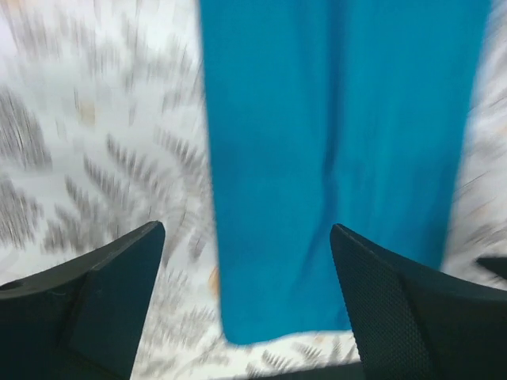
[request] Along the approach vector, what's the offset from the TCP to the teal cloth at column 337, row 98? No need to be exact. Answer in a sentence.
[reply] The forward offset of the teal cloth from the gripper's fingertips along the approach axis is 4 inches.
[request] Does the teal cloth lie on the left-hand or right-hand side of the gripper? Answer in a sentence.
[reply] To reach the teal cloth, the hand has to go right.
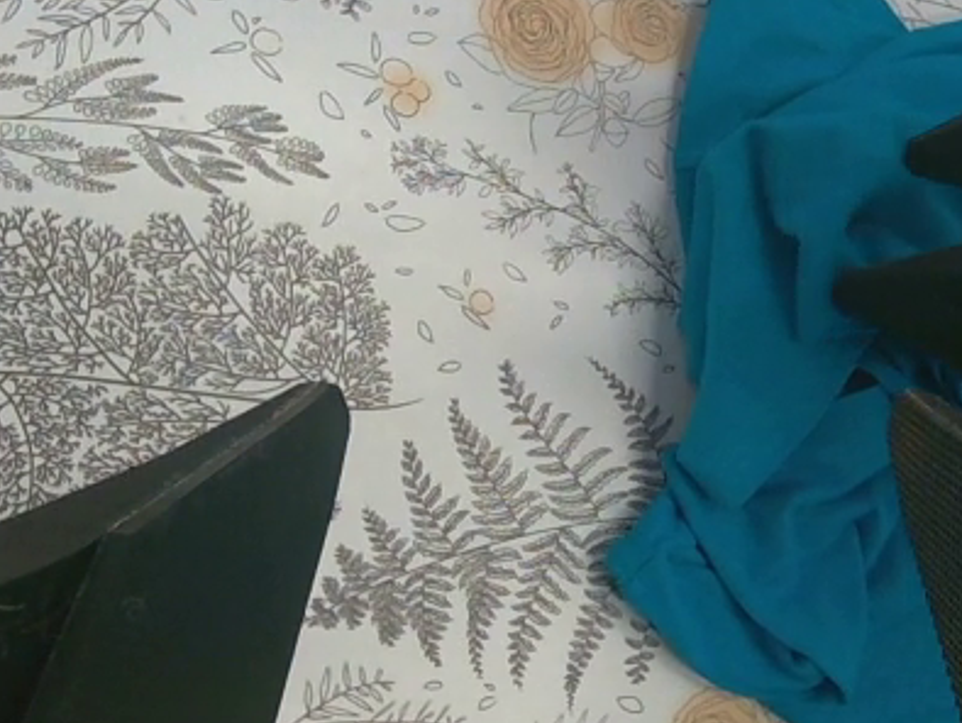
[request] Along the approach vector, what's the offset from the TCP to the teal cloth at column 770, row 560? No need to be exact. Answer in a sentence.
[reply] The forward offset of the teal cloth from the gripper's fingertips along the approach axis is 2 inches.
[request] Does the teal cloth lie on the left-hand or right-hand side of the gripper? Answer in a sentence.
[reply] To reach the teal cloth, the hand has to go right.
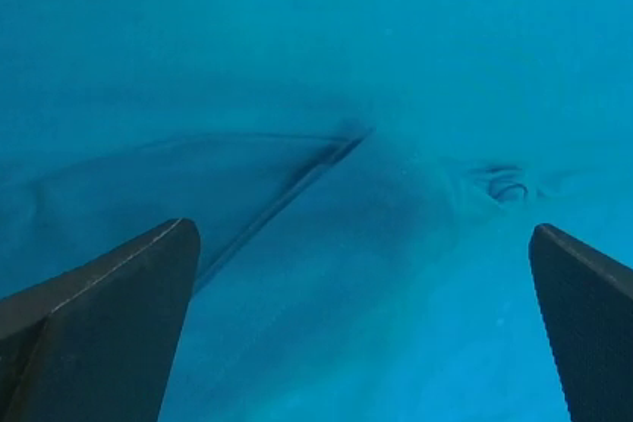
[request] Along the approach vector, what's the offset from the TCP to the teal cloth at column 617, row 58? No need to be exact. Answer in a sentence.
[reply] The forward offset of the teal cloth from the gripper's fingertips along the approach axis is 4 inches.
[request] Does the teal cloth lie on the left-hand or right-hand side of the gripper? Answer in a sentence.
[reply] To reach the teal cloth, the hand has to go right.
